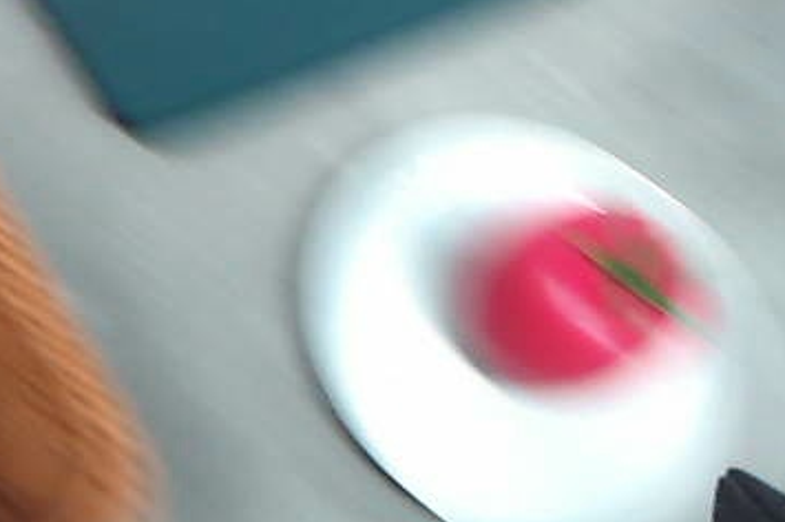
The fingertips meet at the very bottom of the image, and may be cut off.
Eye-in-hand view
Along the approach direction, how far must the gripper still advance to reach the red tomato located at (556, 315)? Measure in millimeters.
around 214 millimeters
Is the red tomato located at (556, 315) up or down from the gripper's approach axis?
down
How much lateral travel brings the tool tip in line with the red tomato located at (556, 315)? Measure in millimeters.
71 millimeters to the right
